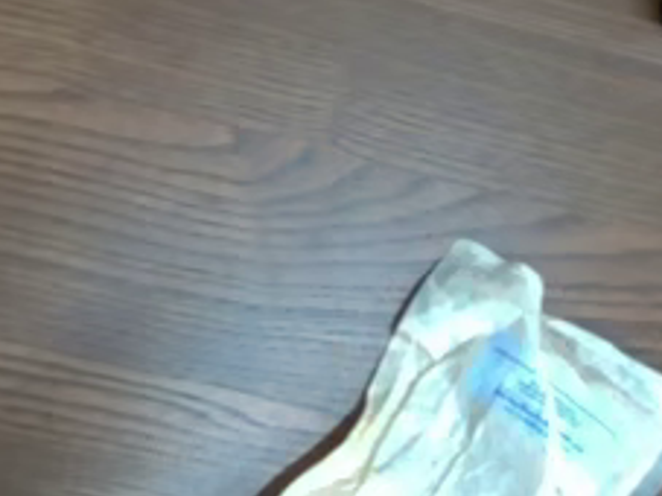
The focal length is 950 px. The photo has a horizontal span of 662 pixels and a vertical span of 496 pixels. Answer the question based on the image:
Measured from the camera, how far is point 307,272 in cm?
46.0

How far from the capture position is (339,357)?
458 mm

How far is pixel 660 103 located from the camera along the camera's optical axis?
0.52 metres

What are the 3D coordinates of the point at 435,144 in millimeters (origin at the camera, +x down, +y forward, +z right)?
(-53, 485, 52)

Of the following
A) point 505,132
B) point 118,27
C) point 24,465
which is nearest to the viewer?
point 24,465

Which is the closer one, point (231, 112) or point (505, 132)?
point (231, 112)

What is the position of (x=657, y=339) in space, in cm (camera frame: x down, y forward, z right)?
(4.6, 50.0, 16.4)

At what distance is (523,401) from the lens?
0.44 metres

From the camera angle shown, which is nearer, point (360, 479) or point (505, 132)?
point (360, 479)

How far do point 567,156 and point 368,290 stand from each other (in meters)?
0.13

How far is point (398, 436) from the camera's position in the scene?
1.461ft

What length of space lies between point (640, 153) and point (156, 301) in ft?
0.87

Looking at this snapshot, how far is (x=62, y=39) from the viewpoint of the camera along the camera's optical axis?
0.45 m

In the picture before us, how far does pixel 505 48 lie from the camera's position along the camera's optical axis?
0.50 meters

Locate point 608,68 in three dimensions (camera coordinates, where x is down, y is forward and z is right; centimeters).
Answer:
(-9.6, 51.4, 14.6)

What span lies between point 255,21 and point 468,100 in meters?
0.12

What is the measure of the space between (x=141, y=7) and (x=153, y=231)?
11.2 centimetres

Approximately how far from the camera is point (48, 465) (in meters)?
0.42

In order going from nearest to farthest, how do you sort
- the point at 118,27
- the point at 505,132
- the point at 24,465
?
the point at 24,465 → the point at 118,27 → the point at 505,132

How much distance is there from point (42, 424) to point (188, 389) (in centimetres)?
6.7

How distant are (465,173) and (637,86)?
0.365ft

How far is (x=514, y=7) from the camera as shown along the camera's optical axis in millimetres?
506

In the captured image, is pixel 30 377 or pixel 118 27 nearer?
pixel 30 377
